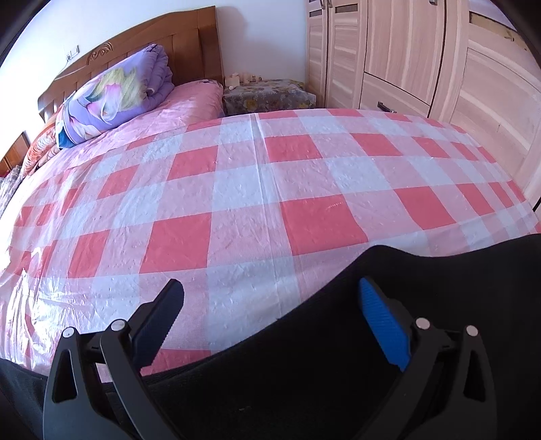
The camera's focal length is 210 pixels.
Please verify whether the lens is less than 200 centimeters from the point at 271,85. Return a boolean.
True
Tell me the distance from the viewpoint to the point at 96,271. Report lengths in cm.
It's about 13.7 centimeters away.
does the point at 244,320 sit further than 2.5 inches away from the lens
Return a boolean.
True
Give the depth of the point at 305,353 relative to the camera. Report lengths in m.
I'd estimate 0.098 meters.
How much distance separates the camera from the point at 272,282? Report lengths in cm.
Looks like 12.9 centimeters.
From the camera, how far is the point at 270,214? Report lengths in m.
The camera is 0.165 meters from the point at 270,214.
